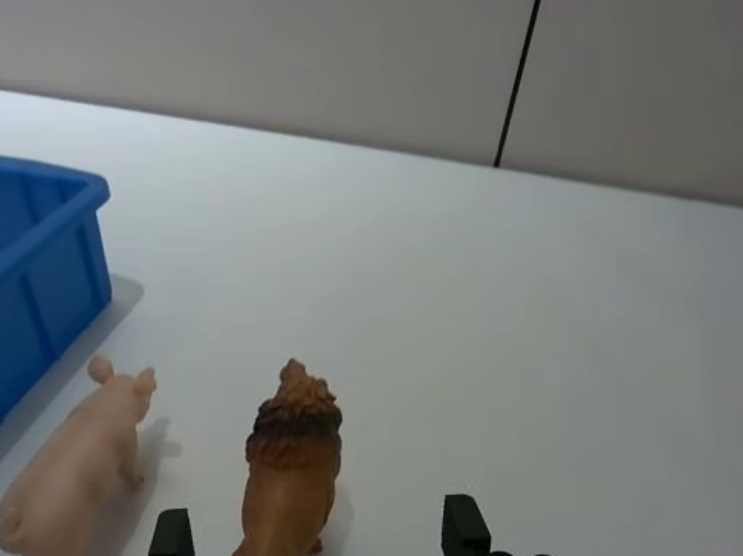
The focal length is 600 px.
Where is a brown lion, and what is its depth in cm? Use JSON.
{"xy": [289, 474], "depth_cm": 19.7}
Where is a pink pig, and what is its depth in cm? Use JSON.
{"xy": [74, 480], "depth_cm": 20.9}
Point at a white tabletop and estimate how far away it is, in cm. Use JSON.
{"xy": [609, 304], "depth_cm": 35.0}
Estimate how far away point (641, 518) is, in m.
0.249
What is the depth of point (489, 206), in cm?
43.6
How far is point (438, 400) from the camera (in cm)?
29.8
